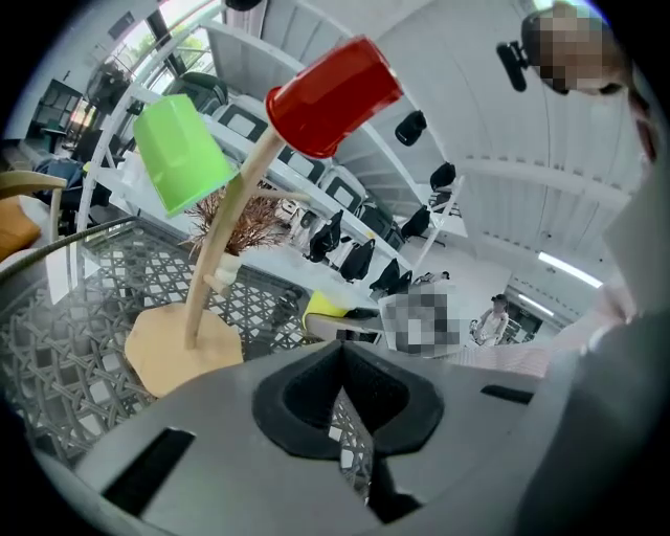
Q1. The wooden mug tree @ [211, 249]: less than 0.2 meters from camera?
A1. Yes

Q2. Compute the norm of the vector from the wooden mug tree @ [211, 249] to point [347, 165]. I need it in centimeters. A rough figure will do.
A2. 127 centimeters

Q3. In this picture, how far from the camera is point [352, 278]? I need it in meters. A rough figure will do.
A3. 0.85 meters

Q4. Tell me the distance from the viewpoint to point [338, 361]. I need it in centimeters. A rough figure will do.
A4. 10 centimeters

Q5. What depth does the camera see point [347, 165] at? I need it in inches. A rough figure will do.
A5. 44 inches

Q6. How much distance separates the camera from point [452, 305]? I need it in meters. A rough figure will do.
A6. 0.12 meters

